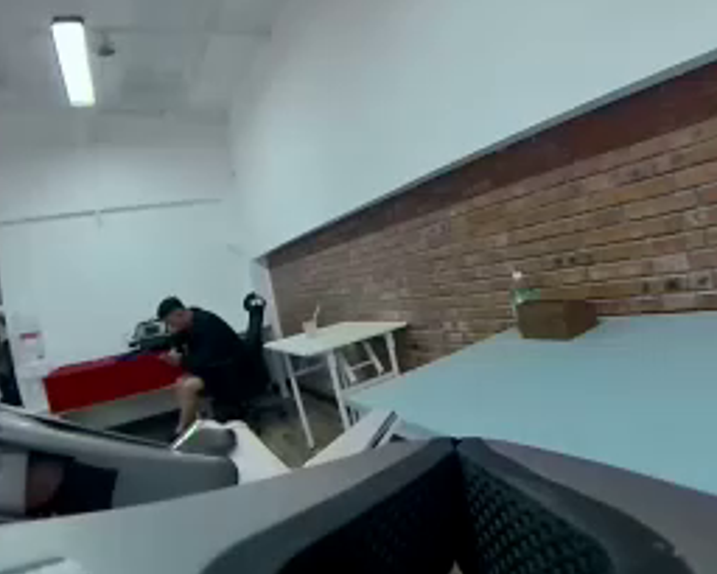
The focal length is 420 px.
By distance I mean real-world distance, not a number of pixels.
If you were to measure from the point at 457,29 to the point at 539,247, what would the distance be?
0.879m

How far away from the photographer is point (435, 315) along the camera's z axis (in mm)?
2088

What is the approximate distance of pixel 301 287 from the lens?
378.5cm

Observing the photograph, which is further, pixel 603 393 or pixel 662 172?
pixel 662 172

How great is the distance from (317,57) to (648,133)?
206.1 centimetres

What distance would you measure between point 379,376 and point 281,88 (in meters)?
2.211

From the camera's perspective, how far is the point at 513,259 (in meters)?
1.549

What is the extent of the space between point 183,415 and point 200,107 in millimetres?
3148

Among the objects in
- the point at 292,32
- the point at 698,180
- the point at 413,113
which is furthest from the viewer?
the point at 292,32

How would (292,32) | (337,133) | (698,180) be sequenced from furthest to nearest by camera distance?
(292,32) > (337,133) > (698,180)

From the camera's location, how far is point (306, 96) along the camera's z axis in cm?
264.3

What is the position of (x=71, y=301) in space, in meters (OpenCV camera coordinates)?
(-2.789, 0.180, 3.926)

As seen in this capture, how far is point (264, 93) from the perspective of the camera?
338.9cm

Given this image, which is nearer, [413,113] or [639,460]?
[639,460]

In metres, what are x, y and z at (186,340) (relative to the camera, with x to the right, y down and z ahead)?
(-1.404, 0.440, 3.478)

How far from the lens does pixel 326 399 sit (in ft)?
11.584

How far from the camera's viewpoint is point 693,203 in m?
0.898

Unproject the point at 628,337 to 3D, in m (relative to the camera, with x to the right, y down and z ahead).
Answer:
(0.692, 0.148, 0.956)

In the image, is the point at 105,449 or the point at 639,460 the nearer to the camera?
the point at 105,449

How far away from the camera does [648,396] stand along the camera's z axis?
2.041ft

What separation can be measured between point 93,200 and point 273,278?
197.7cm

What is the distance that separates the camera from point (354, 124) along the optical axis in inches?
85.02

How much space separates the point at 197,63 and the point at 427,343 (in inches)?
125.68
